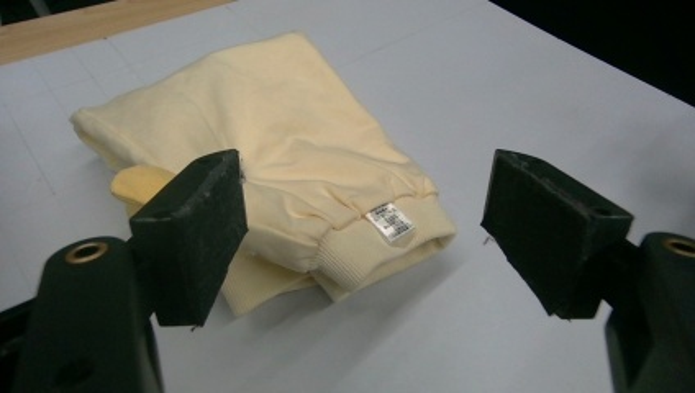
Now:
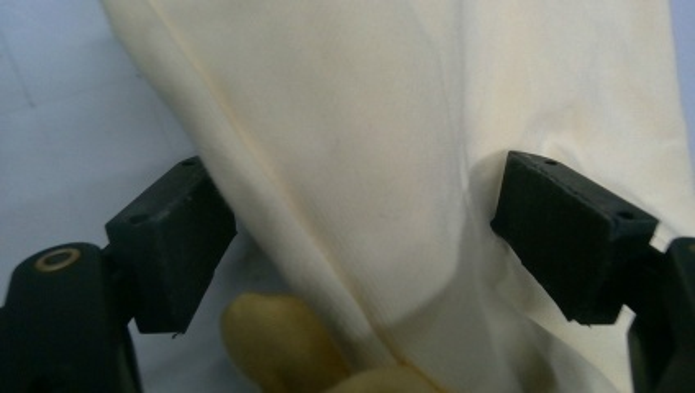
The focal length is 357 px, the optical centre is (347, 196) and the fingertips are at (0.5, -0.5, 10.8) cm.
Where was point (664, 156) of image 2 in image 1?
[366, 131]
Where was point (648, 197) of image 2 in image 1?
[360, 150]
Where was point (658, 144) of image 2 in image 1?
[360, 128]
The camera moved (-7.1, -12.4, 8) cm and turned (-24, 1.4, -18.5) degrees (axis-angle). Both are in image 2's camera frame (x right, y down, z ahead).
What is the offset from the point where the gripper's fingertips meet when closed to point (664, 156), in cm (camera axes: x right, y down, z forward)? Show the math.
Same point in image 1: (366, 131)
Lens distortion: small
With the camera's turn undone = (366, 131) rotated by (24, -1.4, 18.5) degrees = (410, -34)
Shift in x = 410 - 664 = -254 px
Pixels from centre = 410 - 347 = 63 px
Depth = (focal length * move right - pixels from centre * move ahead) / shift = (357 * (-7.1) - 63 * 8) / (-254) = (-2534.7 - 504) / (-254) = -3038.7 / (-254) = 12.0 cm
Right of the camera ~ 10.8 cm
Down from the camera ~ -1.4 cm
From the fingertips = (right, down, depth) - fingertips = (10.8, -1.4, 12.0) - (0.5, -0.5, 10.8) = (10.3, -0.9, 1.2) cm
If I closed now, would that point be between the fingertips? no
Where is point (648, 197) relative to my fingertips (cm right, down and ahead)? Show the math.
Same point in image 1: (360, 150)
Lens distortion: small
With the camera's turn undone = (360, 150) rotated by (24, -1.4, 18.5) degrees = (395, -12)
Shift in x = 395 - 648 = -253 px
Pixels from centre = 395 - 347 = 48 px
Depth = (focal length * move right - pixels from centre * move ahead) / shift = (357 * (-7.1) - 48 * 8) / (-253) = (-2534.7 - 384) / (-253) = -2918.7 / (-253) = 11.5 cm
Right of the camera = (x - centre x) * depth / focal length = (648 - 347) * 11.5 / 357 = 9.7 cm
Down from the camera = (y - centre y) * depth / focal length = (197 - 196) * 11.5 / 357 = 0.0 cm
From the fingertips = (right, down, depth) - fingertips = (9.7, 0.0, 11.5) - (0.5, -0.5, 10.8) = (9.2, 0.5, 0.7) cm
If I closed now, would that point be between the fingertips? no
